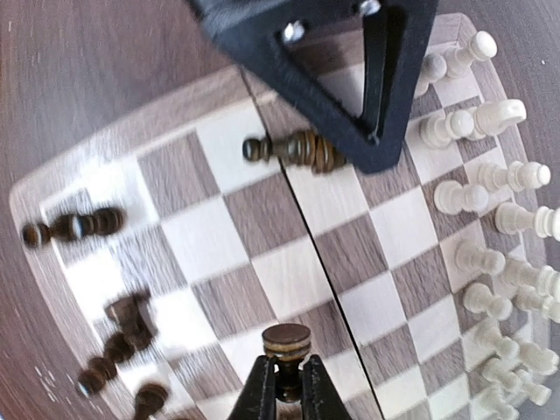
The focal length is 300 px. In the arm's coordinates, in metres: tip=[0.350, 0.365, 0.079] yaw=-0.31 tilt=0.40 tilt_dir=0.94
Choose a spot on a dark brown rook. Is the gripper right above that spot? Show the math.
Dark brown rook: pixel (286, 341)
Where the gripper would land: (289, 366)
Offset right in the picture: about -0.001 m
Offset up in the picture: about 0.014 m
Picture right, in the arm's axes = (cos(yaw), sin(yaw)) = (cos(-0.31), sin(-0.31)) = (0.952, -0.305)
Picture up, in the arm's axes = (-sin(yaw), cos(yaw)) = (0.305, 0.952)
Move = offset right * picture right + offset up * picture up = -0.001 * (0.952, -0.305) + 0.014 * (0.305, 0.952) = (0.003, 0.014) m
Target = tip + move = (0.350, 0.365) + (0.003, 0.014) = (0.353, 0.379) m
Length of the move = sqrt(0.003^2 + 0.014^2) = 0.014 m
Lined up (within 0.02 m)? 0.014 < 0.02, so yes
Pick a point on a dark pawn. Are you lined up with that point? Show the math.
Dark pawn: pixel (306, 148)
Where the gripper would land: (289, 366)
Offset right in the picture: about 0.011 m
Offset up in the picture: about 0.075 m
Picture right, in the arm's axes = (cos(yaw), sin(yaw)) = (cos(-0.31), sin(-0.31)) = (0.952, -0.305)
Picture up, in the arm's axes = (-sin(yaw), cos(yaw)) = (0.305, 0.952)
Move = offset right * picture right + offset up * picture up = 0.011 * (0.952, -0.305) + 0.075 * (0.305, 0.952) = (0.033, 0.068) m
Target = tip + move = (0.350, 0.365) + (0.033, 0.068) = (0.383, 0.433) m
Length of the move = sqrt(0.033^2 + 0.068^2) = 0.076 m
Lined up (within 0.02 m)? 0.076 >= 0.02, so no
